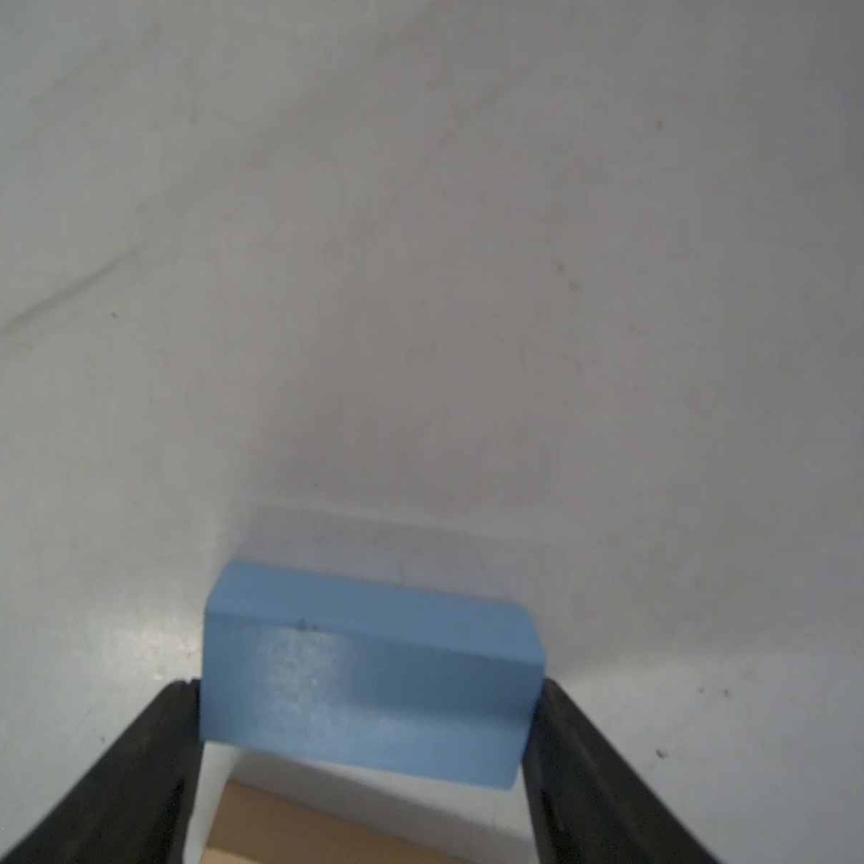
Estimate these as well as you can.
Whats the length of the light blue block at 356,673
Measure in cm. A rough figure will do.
6 cm.
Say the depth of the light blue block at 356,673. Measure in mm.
84 mm.
